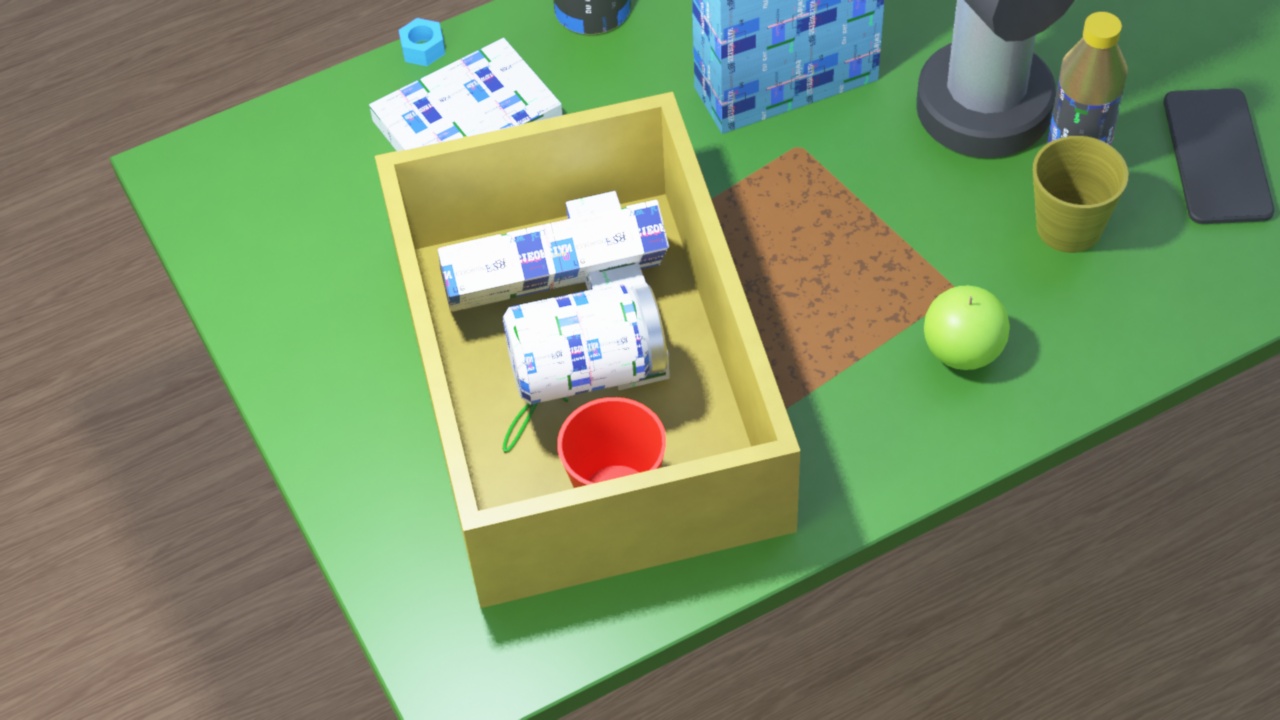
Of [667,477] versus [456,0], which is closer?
[667,477]

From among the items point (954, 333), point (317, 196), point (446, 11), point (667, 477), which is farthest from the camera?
point (446, 11)

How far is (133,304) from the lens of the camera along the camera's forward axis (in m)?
2.877

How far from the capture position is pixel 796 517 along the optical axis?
1.657 m

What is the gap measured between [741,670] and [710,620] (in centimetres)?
90.4

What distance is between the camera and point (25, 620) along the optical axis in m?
2.597

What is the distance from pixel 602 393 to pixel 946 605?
938 mm

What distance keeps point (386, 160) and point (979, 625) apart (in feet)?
3.654

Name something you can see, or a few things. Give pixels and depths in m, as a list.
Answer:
- phone [1218, 156]: 1.872 m
- cup [1076, 182]: 1.836 m

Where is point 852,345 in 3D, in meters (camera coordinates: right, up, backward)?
(0.181, 0.012, -1.779)

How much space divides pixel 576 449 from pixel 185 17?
1.757 m

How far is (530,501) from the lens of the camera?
1.562 m

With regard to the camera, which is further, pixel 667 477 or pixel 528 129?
pixel 528 129

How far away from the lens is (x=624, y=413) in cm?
166.4

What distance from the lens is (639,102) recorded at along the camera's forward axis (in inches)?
70.39

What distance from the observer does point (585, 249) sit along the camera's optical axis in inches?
68.61

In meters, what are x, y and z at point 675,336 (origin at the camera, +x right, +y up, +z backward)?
(0.030, 0.020, -1.788)

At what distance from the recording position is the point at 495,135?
5.816ft
